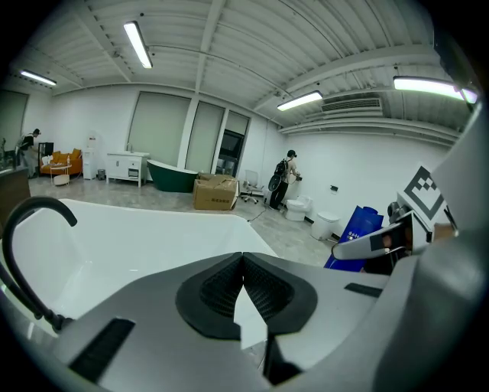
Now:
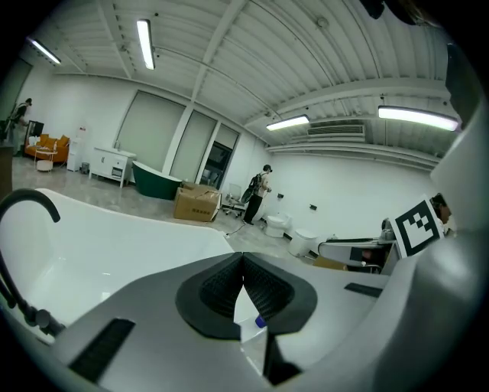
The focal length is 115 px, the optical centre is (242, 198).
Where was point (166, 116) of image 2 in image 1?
[172, 112]
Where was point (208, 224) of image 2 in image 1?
[229, 212]
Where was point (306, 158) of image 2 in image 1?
[323, 136]
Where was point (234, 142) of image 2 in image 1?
[245, 128]
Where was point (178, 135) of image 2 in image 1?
[188, 129]
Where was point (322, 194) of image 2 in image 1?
[342, 174]
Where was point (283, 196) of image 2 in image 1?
[301, 178]
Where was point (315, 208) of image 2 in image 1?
[336, 189]
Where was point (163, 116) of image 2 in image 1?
[170, 112]
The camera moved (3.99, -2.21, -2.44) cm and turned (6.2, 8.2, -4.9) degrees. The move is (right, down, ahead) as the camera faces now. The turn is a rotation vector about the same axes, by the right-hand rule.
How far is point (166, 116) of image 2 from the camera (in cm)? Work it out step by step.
In image 1: (172, 112)
Lens distortion: too large to triangulate
Depth ≈ 244.7 cm
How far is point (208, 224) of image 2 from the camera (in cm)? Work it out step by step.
In image 1: (229, 212)
Lens distortion: small
With the camera's turn undone = (229, 212) rotated by (-6.2, -8.2, 4.9) degrees = (210, 223)
Shift in x = 210 - 208 = 2 px, too small to triangulate
Depth ≈ 217.4 cm
